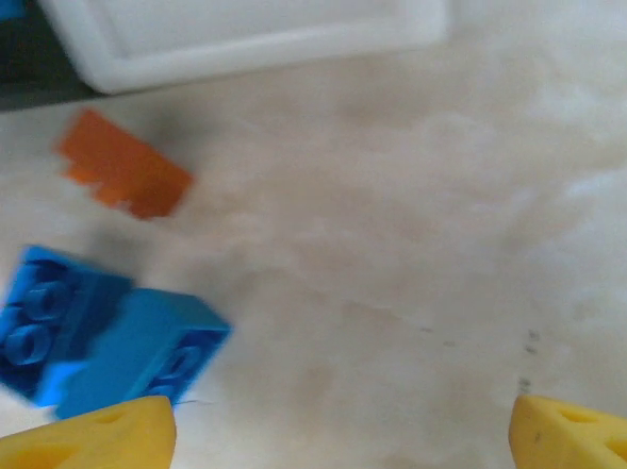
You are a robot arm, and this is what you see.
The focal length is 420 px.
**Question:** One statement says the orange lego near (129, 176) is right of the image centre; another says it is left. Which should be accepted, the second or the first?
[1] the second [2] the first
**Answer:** 1

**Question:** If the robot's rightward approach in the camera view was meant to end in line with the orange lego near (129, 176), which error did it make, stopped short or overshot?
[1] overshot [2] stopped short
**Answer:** 1

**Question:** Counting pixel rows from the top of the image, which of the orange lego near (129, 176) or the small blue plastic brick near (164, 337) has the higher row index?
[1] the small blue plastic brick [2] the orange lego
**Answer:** 1

